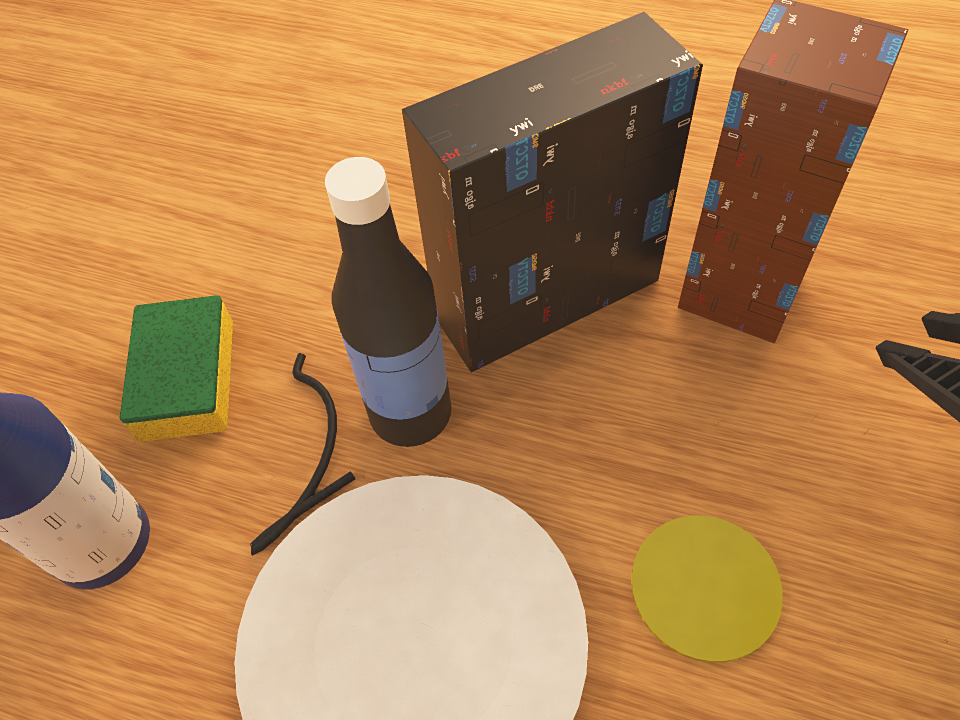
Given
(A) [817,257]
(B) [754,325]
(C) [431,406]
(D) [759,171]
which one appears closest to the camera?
(D) [759,171]

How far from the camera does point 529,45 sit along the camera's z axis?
2.715 feet

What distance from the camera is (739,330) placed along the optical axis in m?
0.63

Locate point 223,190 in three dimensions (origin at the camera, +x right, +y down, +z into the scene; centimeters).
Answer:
(-22.4, -14.8, 74.0)

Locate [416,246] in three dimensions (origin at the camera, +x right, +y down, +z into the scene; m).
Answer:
(-0.052, -0.093, 0.695)

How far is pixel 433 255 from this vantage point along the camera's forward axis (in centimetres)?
57.0

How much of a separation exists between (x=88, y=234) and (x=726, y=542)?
1.859 ft

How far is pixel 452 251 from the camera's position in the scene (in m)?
0.52

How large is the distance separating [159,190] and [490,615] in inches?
18.67

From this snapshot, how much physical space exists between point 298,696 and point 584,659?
170 mm

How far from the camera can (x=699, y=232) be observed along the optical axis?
1.884 feet

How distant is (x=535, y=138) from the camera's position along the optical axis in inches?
18.46

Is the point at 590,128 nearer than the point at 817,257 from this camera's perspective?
Yes

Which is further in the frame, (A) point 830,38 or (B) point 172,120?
(B) point 172,120

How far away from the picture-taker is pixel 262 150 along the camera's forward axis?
765 mm

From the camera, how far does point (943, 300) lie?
0.64 meters

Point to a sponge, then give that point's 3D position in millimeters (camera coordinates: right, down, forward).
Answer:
(178,369), at (-213, 7, 599)

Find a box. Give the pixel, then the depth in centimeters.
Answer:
(551, 184), 50.6 centimeters

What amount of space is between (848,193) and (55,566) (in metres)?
0.65
